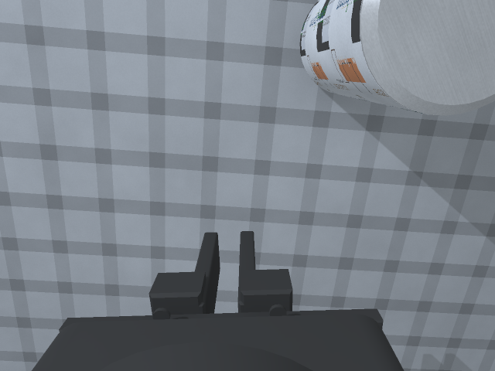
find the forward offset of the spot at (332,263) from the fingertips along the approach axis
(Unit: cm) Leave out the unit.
10.4
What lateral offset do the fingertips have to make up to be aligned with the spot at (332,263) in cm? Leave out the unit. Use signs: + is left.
-7.9
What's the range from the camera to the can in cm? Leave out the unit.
10.6
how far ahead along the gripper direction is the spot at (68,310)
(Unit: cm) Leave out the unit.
10.0
